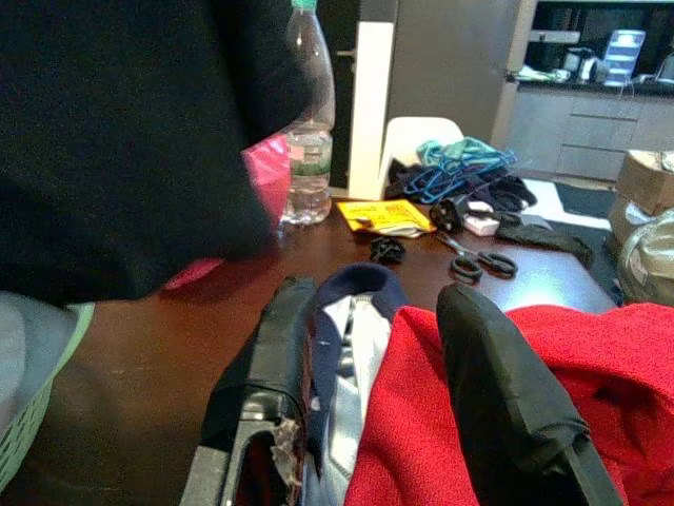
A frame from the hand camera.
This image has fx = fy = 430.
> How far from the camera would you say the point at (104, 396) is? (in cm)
28.8 cm
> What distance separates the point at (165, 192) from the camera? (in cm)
11.2 cm
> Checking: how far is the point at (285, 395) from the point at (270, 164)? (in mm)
404 mm
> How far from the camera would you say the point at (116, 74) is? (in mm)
99 mm
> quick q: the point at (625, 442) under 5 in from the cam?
no
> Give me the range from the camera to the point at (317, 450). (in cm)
21.9 cm
